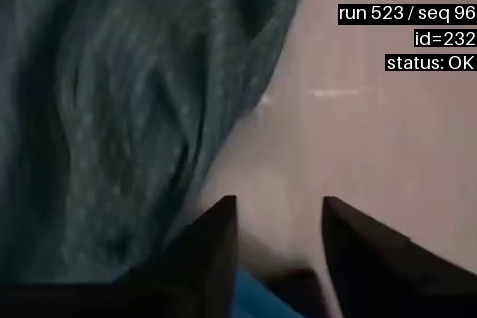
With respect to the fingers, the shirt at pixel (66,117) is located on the left.
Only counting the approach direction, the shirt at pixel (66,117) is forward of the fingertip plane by 8.4 centimeters.
